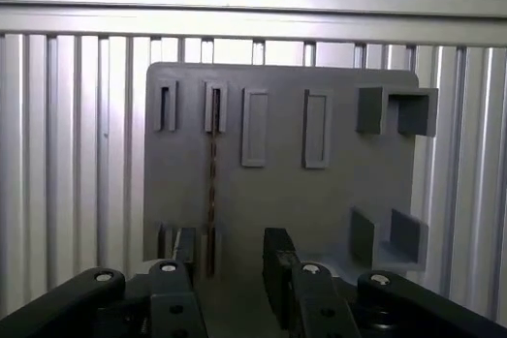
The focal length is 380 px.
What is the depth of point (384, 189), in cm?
29.4
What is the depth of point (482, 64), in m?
0.296
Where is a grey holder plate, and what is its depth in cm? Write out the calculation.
Position in the image: (307, 157)
Opposite edges: (144, 199), (409, 207)
Size in the image = √((409 - 144)² + (207 - 199)²) = 265 px
Actual size ≈ 20.5 cm
Distance = focal length × actual size / size in the image = 380 × 20.5 / 265 = 29.4 cm
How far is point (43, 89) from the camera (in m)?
0.293
